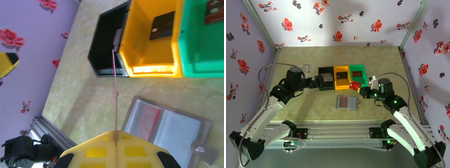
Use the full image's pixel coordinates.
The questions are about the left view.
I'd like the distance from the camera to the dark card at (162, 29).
320 millimetres

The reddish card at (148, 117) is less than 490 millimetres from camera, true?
yes

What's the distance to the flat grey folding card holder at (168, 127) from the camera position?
251 millimetres

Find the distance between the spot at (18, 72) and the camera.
667 millimetres

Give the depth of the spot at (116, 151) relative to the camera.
65 millimetres

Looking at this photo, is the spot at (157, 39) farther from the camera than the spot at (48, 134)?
no

